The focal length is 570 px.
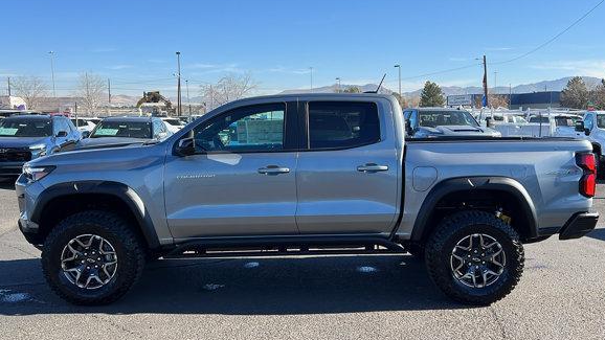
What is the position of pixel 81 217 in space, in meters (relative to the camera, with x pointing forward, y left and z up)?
(4.97, 1.95, -0.41)

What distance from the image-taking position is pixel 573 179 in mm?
5004

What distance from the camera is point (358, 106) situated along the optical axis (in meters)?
5.15

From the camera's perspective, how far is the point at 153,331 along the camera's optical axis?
14.5 ft

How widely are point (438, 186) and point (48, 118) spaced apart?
12.3 m

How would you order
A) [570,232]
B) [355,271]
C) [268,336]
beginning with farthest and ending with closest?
[355,271]
[570,232]
[268,336]

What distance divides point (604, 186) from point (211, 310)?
11.4 m

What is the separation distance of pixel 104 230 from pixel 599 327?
4.11m

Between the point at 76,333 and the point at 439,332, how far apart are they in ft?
9.18

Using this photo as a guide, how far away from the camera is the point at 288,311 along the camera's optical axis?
485 cm

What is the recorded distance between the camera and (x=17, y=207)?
1015cm

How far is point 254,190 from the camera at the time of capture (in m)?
4.90

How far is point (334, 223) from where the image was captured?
495cm

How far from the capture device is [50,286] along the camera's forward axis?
495cm

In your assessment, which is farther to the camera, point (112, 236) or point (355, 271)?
point (355, 271)

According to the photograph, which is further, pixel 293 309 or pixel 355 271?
pixel 355 271

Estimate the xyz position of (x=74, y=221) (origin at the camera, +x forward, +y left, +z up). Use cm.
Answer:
(494, 199, -45)

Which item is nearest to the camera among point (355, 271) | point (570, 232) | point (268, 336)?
point (268, 336)

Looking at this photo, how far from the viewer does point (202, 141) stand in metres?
5.03

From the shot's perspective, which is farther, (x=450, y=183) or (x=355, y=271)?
(x=355, y=271)

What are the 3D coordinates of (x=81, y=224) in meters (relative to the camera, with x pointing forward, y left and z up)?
(4.89, 1.92, -0.47)

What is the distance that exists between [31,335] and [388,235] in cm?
300

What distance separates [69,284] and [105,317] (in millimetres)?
494
